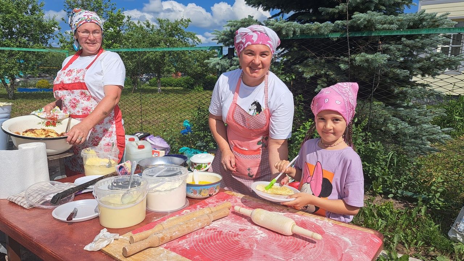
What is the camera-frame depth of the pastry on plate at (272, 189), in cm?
172.6
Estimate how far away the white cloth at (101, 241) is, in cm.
127.2
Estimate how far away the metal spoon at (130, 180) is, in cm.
141.0
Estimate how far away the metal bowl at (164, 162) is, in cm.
201.4
